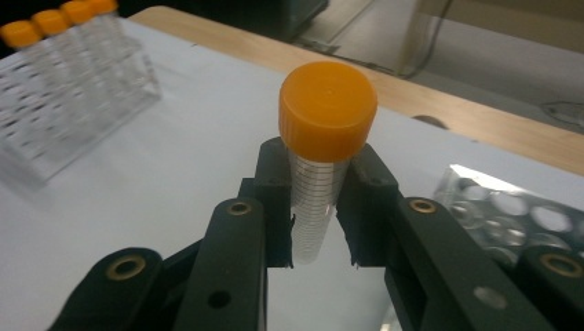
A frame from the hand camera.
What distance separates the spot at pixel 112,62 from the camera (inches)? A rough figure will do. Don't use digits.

Twelve inches

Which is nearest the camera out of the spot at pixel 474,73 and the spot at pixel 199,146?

The spot at pixel 199,146

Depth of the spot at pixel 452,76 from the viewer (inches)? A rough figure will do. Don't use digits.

Sixty-three inches

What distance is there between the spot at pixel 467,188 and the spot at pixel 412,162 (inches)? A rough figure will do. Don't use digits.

Four inches

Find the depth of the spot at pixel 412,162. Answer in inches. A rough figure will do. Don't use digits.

Twelve inches

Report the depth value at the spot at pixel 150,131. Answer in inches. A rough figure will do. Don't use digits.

Thirteen inches

